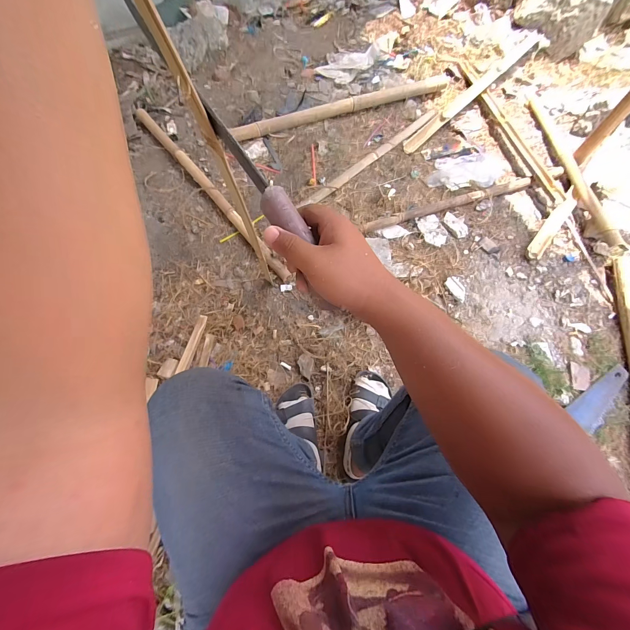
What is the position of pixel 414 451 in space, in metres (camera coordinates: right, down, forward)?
(0.136, 0.186, 0.409)

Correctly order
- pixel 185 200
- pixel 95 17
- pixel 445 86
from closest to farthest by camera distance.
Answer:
pixel 95 17 < pixel 185 200 < pixel 445 86

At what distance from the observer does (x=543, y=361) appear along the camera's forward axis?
2.519 feet

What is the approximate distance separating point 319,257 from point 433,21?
1803 mm

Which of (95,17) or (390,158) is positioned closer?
(95,17)

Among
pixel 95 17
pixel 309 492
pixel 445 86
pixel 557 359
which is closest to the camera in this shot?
pixel 95 17

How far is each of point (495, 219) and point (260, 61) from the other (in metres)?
1.156

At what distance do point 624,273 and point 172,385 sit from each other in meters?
1.226

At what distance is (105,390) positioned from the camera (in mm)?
130

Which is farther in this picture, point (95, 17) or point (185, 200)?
point (185, 200)

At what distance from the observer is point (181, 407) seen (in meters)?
0.391

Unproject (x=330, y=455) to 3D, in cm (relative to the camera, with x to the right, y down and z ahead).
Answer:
(3.9, 34.5, 74.0)

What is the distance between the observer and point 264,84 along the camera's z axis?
1221 millimetres

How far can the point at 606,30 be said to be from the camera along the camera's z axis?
1298 millimetres

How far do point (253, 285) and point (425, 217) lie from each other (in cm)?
60.1

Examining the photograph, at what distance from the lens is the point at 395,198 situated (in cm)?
101.0

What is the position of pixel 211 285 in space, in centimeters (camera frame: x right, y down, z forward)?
(-32.1, -9.0, 93.0)

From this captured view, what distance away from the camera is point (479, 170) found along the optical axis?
3.308 ft

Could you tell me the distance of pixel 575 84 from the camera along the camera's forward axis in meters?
1.233

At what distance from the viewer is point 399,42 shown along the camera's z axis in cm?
128.8

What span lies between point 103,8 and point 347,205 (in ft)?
4.458

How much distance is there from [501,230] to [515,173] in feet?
0.949

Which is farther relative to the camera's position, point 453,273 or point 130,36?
point 130,36
